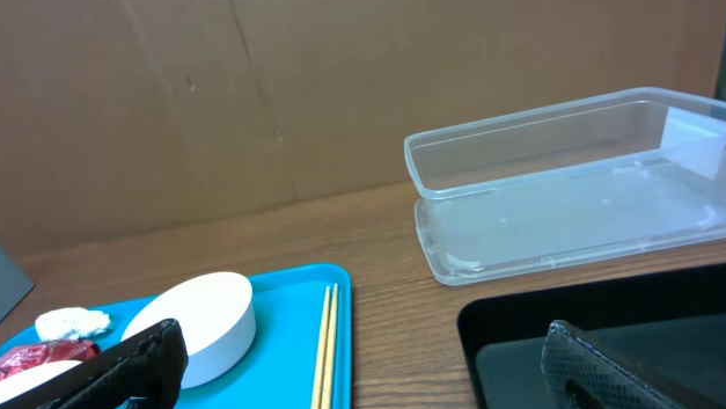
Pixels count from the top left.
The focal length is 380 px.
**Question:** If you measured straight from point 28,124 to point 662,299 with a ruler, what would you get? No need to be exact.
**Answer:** Roughly 843 mm.

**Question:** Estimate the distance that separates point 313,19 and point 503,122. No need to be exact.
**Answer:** The distance is about 293 mm.

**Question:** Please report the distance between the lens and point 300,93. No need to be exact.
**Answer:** 566 mm from the camera.

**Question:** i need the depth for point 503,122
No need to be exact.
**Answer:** Its depth is about 476 mm.

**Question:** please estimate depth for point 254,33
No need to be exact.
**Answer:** Roughly 526 mm from the viewpoint.

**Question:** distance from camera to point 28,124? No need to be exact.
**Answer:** Close to 593 mm.

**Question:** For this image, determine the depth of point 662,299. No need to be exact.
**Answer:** I'd estimate 274 mm.

